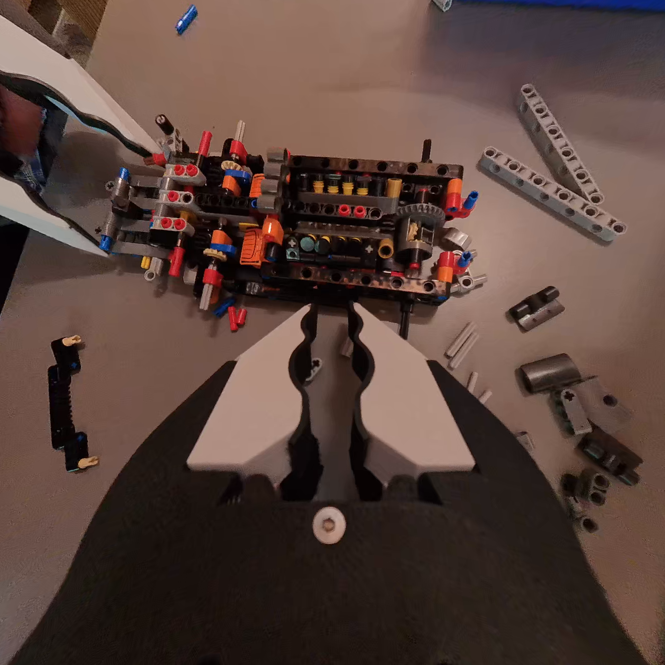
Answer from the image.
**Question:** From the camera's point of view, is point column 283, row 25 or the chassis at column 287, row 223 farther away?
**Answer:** Point column 283, row 25.

